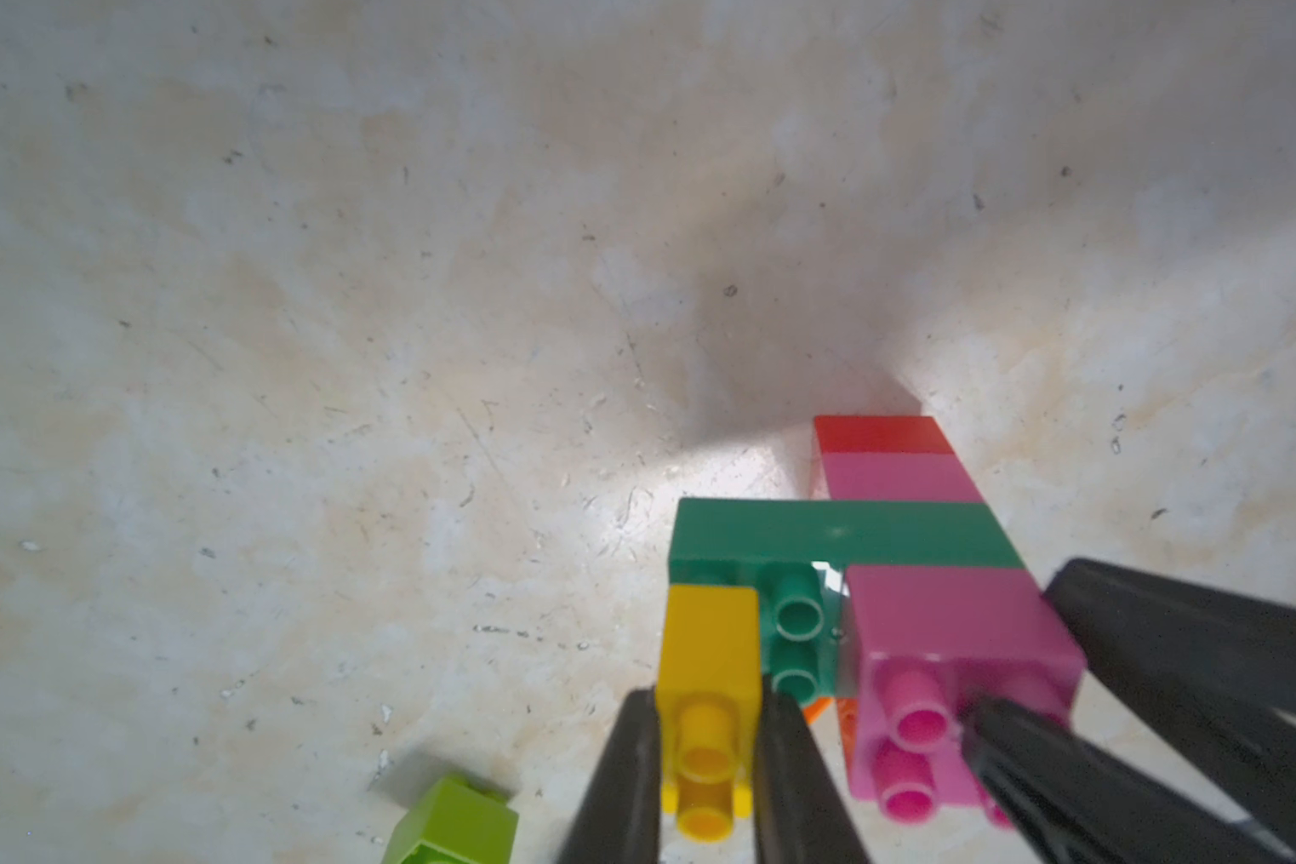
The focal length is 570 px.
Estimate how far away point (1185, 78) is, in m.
0.121
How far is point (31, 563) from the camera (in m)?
0.152
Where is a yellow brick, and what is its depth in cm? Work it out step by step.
Location: (710, 678)
Edge pixels: (658, 711), (758, 715)
Span in pixels = sqrt((758 - 658)^2 + (715 - 711)^2) = 100 px
Actual span: about 1.3 cm
Distance = focal length * actual span / span in pixels = 570 * 1.3 / 100 = 7.4 cm
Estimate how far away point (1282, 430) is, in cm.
15.7
